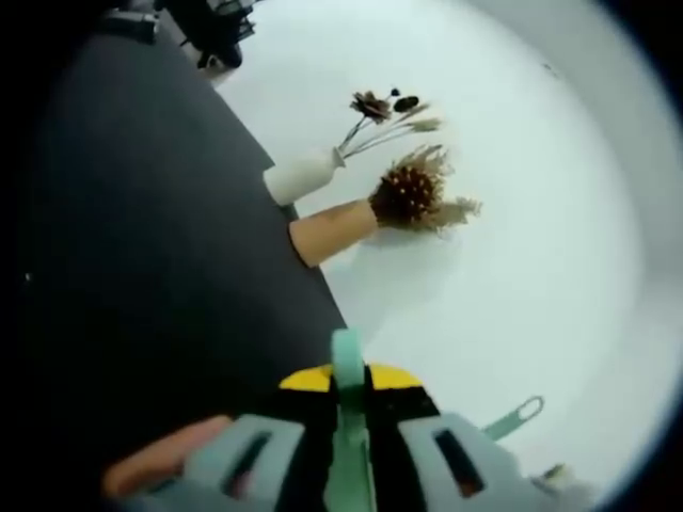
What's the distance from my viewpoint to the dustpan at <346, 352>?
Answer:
Roughly 9.7 centimeters.
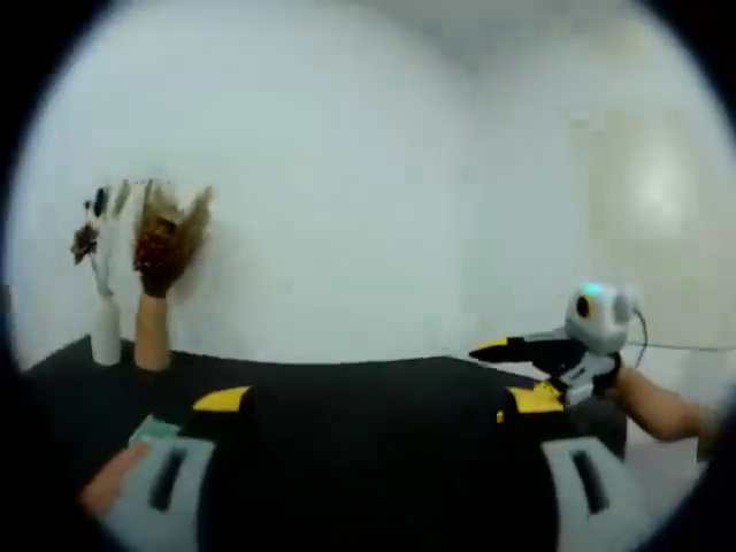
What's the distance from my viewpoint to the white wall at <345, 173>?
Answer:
Roughly 64.1 centimeters.
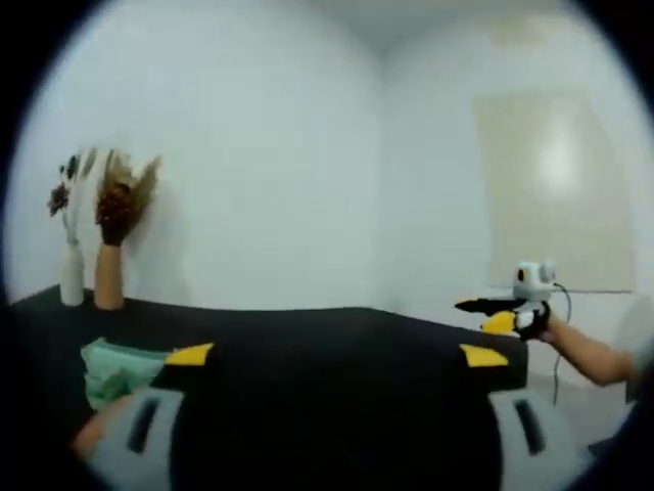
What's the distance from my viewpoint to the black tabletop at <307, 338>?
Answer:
Roughly 44.8 centimeters.
